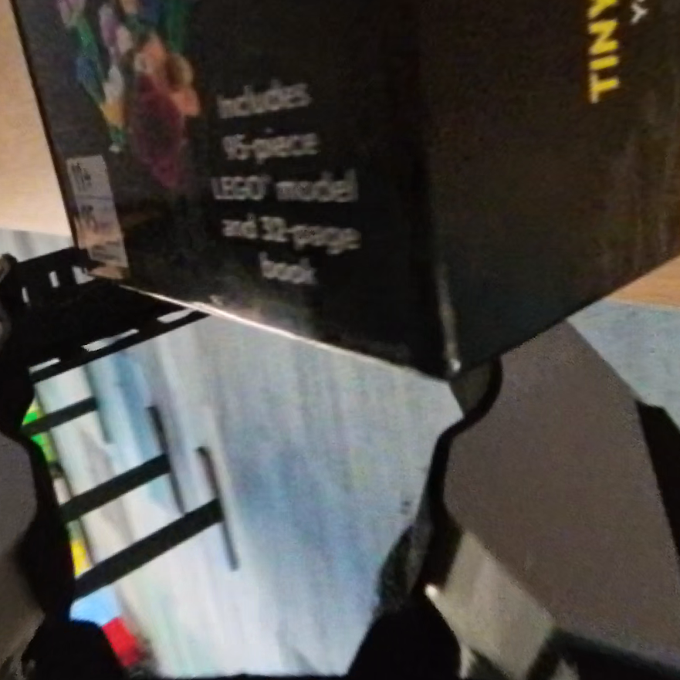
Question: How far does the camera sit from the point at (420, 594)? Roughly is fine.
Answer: 10 centimeters

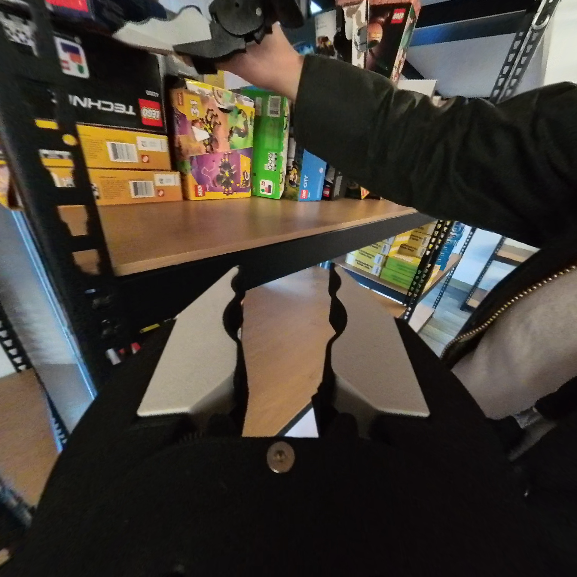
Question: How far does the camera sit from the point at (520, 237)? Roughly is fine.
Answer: 31 centimeters

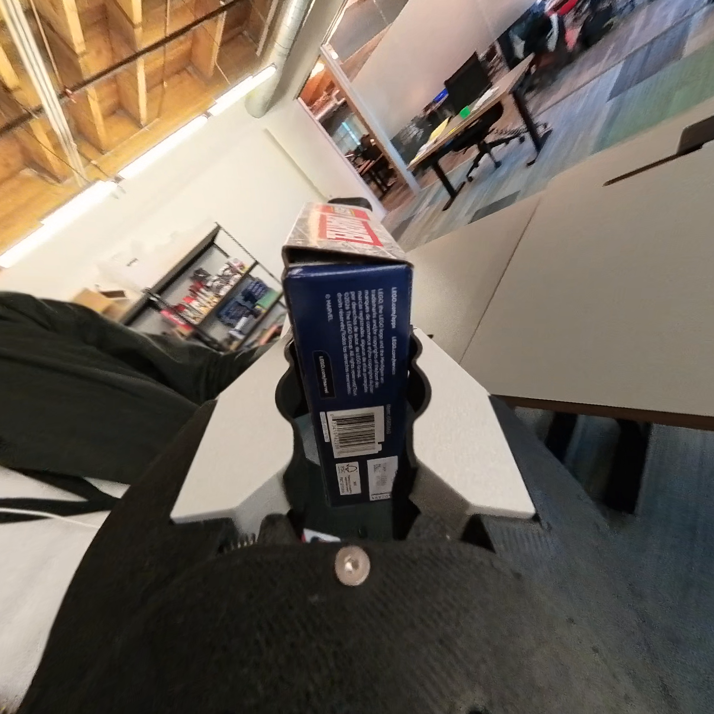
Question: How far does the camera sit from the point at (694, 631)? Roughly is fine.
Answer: 68 centimeters

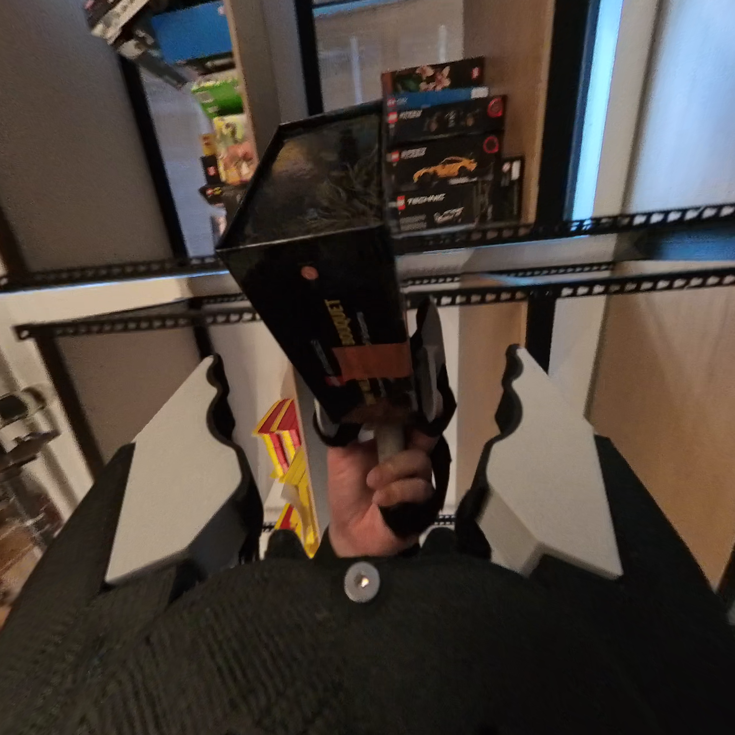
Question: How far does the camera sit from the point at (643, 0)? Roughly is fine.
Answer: 92 centimeters

